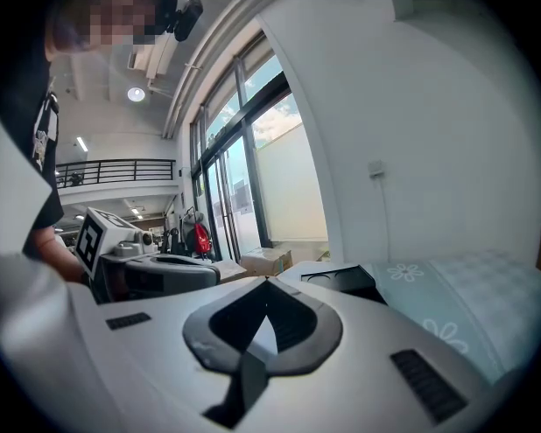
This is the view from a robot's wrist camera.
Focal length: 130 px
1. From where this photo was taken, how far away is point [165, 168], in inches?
about 147.5 inches
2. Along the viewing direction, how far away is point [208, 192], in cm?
about 277.7 centimetres
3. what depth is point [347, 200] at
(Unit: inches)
about 30.1 inches
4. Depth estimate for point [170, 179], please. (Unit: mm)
about 3868 millimetres
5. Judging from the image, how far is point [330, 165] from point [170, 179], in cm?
about 503.7 centimetres
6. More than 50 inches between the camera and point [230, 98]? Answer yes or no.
yes
